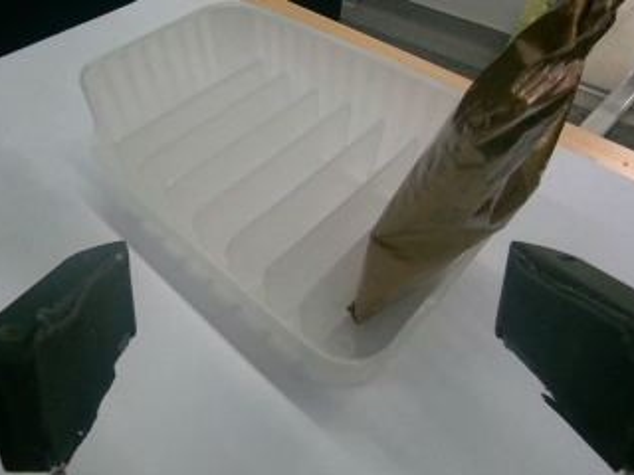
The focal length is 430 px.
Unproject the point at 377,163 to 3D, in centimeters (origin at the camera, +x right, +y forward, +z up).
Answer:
(3.9, 28.7, 4.9)

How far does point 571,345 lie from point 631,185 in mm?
309

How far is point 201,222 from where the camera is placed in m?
0.225

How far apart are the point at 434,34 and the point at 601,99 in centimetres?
60.5

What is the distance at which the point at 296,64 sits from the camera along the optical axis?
0.293 meters

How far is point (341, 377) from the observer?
0.712 ft

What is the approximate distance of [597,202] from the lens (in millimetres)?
313

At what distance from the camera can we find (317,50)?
278 mm

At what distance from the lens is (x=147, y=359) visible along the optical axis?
0.775ft

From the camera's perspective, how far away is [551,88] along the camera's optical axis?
127 millimetres

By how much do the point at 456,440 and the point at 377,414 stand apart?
1.56 inches

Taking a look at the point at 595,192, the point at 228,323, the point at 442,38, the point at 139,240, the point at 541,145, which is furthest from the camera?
the point at 442,38

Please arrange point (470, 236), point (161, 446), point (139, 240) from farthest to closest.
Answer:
point (139, 240) → point (161, 446) → point (470, 236)

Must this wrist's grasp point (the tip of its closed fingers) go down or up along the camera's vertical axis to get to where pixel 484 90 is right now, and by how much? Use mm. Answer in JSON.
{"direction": "up", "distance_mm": 51}

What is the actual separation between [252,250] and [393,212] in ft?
0.260

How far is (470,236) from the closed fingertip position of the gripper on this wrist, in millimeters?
74

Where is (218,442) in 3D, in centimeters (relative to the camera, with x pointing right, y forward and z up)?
(-5.0, 21.4, -10.4)

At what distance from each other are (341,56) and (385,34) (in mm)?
1556

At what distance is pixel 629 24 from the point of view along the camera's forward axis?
1707 mm

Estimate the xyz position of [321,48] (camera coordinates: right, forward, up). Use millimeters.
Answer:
(3, 276, 121)

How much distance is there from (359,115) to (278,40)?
3.16 inches

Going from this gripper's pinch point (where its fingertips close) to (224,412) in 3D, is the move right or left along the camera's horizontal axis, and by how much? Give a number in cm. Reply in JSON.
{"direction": "left", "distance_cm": 4.7}

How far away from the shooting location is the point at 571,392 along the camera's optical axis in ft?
0.255

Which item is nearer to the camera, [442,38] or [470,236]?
[470,236]

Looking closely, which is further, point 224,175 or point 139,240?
point 139,240

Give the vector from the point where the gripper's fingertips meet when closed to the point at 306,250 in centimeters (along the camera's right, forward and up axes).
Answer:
(-0.4, 9.6, 0.0)

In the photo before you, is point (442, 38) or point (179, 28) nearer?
point (179, 28)
